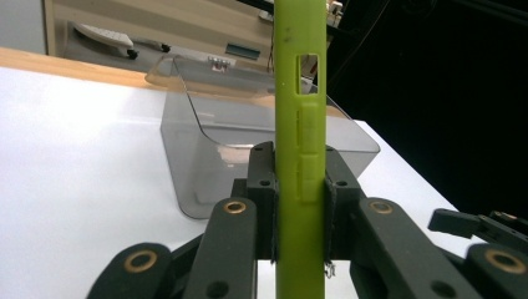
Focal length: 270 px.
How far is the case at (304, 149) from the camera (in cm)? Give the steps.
Actual size ≈ 1.5 cm
Endpoints: (275, 149), (325, 149)
Size in pixels = 325 - 275 = 50 px
Depth = focal length · actual size / size in pixels = 270 · 1.5 / 50 = 8.1 cm
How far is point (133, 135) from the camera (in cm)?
33.0
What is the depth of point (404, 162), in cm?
57.8
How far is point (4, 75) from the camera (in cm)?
32.3
